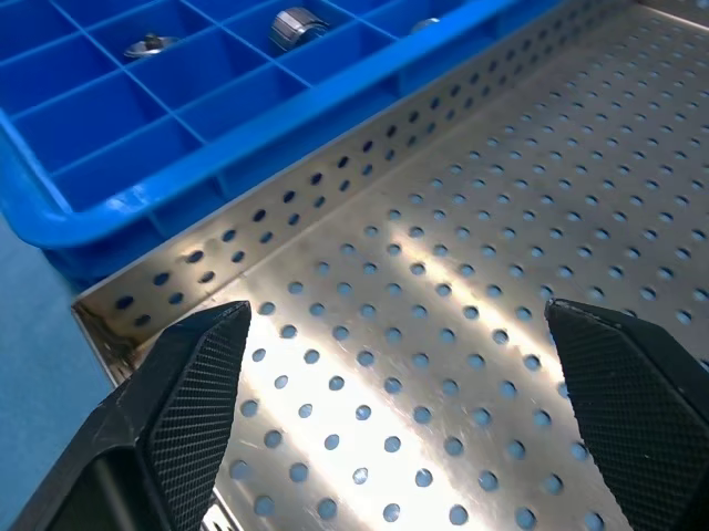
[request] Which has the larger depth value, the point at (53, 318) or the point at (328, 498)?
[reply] point at (53, 318)
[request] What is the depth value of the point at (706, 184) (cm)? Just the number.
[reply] 22.8
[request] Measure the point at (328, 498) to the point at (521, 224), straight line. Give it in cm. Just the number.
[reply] 15.4
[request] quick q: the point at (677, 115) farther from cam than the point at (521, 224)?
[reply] yes
